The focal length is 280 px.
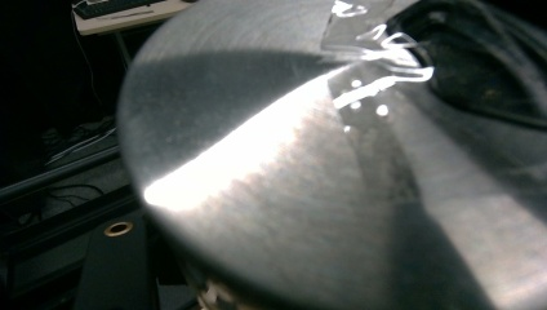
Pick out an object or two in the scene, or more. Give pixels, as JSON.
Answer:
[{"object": "shiny metal cup", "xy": [310, 169]}]

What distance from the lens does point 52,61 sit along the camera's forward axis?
1.625 metres

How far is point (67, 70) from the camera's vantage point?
1672 millimetres

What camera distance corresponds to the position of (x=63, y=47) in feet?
5.329

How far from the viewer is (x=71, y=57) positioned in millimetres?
1658
